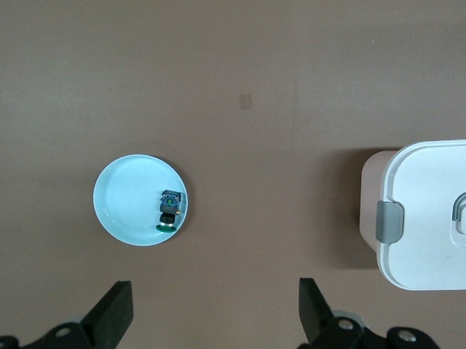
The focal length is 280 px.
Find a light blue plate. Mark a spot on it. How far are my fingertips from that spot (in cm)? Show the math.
Where the fingertips would meet: pixel (217, 284), depth: about 16.4 cm
Light blue plate: pixel (129, 187), depth: about 56.4 cm
Ahead = object depth - fingertip depth = 56.4 - 16.4 = 40.0 cm
Right of the fingertips: about -20.0 cm
Down from the fingertips: about -4.3 cm
Distance = sqrt(ahead^2 + right^2 + down^2) = sqrt(40.0^2 + (-20.0)^2 + (-4.3)^2) = 44.9 cm
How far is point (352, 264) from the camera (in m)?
0.595
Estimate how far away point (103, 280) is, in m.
0.598
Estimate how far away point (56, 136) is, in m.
0.549
